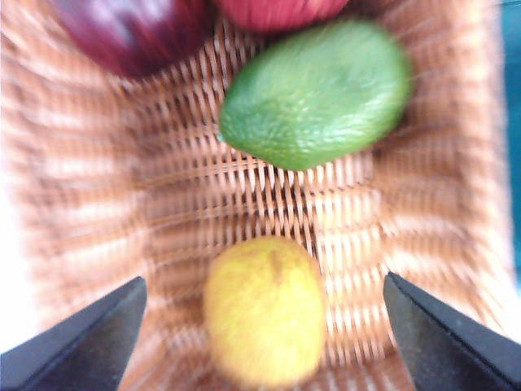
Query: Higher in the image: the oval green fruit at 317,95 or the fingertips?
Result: The oval green fruit at 317,95 is higher in the image.
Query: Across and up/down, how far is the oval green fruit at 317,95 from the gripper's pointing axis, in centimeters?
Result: You'd move 1.9 cm right and 5.7 cm up.
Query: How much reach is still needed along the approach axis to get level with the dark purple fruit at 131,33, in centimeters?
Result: Roughly 5.7 cm ahead of the tips.
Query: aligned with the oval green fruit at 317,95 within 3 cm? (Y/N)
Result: N
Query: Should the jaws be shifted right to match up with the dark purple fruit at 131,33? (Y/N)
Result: N
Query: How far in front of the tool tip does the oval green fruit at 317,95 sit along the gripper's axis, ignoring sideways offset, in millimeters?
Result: Estimated 44 mm.
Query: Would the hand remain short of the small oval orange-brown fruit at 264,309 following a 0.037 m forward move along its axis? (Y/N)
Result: N
